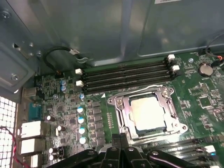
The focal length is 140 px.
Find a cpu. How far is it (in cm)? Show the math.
Location: (147, 112)
Edges: (143, 97), (150, 129)
Size in pixels = √((150 - 143)² + (129 - 97)²) = 33 px
Actual size ≈ 4.4 cm
Distance = focal length · actual size / size in pixels = 140 · 4.4 / 33 = 18.7 cm
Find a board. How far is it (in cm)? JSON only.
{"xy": [66, 112], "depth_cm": 20.3}
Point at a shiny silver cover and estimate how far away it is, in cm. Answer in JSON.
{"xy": [120, 113], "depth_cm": 19.6}
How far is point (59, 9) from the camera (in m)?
0.13
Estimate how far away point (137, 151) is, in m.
0.11
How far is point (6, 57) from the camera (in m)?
0.13
